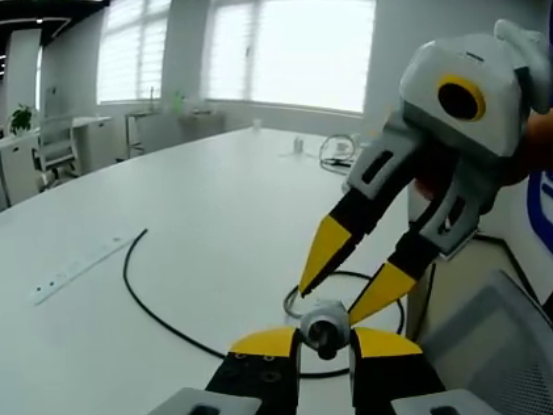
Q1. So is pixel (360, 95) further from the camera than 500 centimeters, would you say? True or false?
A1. False.

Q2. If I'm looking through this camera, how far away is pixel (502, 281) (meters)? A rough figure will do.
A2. About 0.23 meters.

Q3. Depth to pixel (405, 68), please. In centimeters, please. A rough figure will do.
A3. About 187 centimeters.

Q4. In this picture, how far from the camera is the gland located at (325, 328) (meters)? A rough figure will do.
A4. About 0.11 meters.

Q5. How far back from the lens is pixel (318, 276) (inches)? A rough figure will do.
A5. About 6 inches.

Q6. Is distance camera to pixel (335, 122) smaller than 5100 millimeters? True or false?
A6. True.

